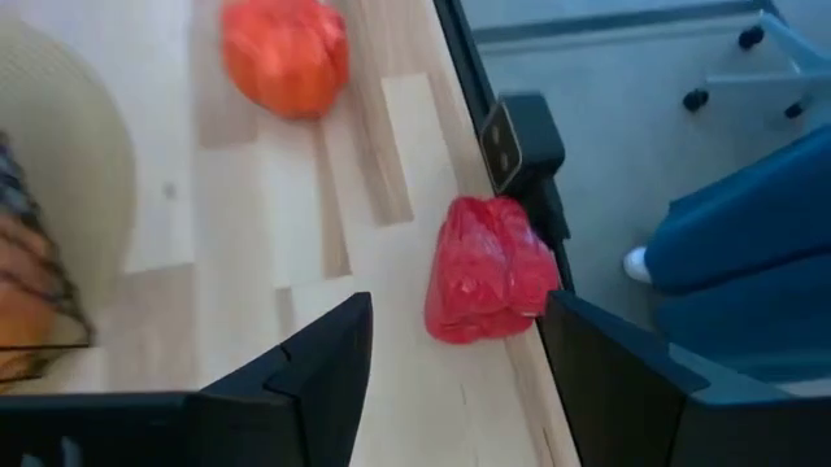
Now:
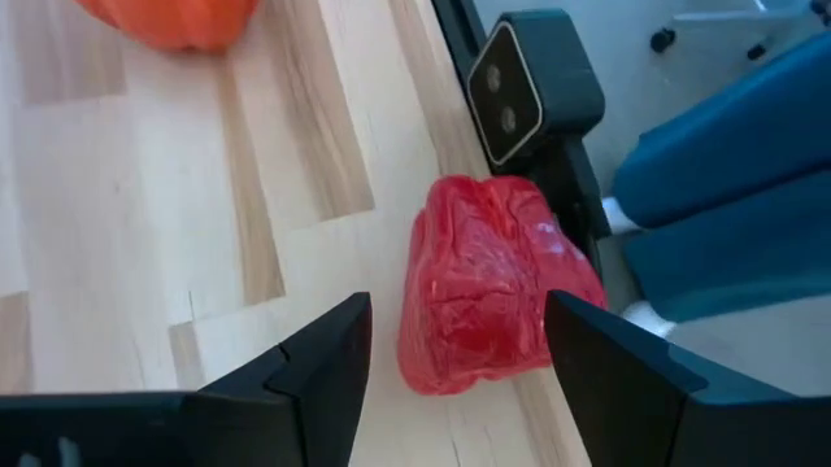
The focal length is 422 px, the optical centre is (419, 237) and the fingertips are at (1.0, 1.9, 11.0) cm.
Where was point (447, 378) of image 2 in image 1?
[458, 332]
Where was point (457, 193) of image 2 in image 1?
[466, 207]
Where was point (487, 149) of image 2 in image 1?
[493, 182]
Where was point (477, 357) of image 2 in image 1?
[478, 319]
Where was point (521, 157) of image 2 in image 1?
[516, 188]
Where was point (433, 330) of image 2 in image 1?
[448, 301]
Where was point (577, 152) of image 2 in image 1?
[549, 185]
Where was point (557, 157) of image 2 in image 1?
[537, 188]
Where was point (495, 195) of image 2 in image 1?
[491, 208]
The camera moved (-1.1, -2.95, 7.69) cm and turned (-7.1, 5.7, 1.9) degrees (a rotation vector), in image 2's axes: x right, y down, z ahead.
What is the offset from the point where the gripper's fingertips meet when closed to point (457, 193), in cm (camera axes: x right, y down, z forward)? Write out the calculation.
Match in image 1: (466, 207)
Lens distortion: small
With the camera's turn undone = (466, 207) rotated by (7.1, -5.7, -1.9) degrees = (422, 153)
Parallax in y = 153 − 193 = -40 px
Pixels from centre = 153 − 237 = -84 px
Depth = (focal length × move down − pixels from centre × move ahead) ÷ parallax = (422 × (-2.95) − (-84) × 7.69) ÷ (-40) = (-1244.9 − (-645.96)) ÷ (-40) = -598.94 ÷ (-40) = 15.0 cm
Right of the camera = (x − centre x) × depth ÷ focal length = (457 − 419) × 15.0 ÷ 422 = 1.4 cm
Down from the camera = (y − centre y) × depth ÷ focal length = (193 − 237) × 15.0 ÷ 422 = -1.6 cm
Offset = (right, down, depth) − fingertips = (1.4, -1.6, 15.0) − (1.0, 1.9, 11.0) = (0.4, -3.5, 4.0) cm
Between the fingers? no
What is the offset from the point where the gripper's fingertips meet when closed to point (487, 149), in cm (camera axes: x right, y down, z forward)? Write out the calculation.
Match in image 1: (493, 182)
Lens distortion: small
With the camera's turn undone = (493, 182) rotated by (7.1, -5.7, -1.9) degrees = (449, 127)
Parallax in x = 449 − 487 = -38 px
Pixels from centre = 449 − 419 = 30 px
Depth = (focal length × move right − pixels from centre × move ahead) ÷ parallax = (422 × (-1.1) − 30 × 7.69) ÷ (-38) = (-464.2 − 230.7) ÷ (-38) = -694.9 ÷ (-38) = 18.3 cm
Right of the camera = (x − centre x) × depth ÷ focal length = (487 − 419) × 18.3 ÷ 422 = 2.9 cm
Down from the camera = (y − centre y) × depth ÷ focal length = (149 − 237) × 18.3 ÷ 422 = -3.8 cm
Offset = (right, down, depth) − fingertips = (2.9, -3.8, 18.3) − (1.0, 1.9, 11.0) = (1.9, -5.7, 7.3) cm
Between the fingers? no
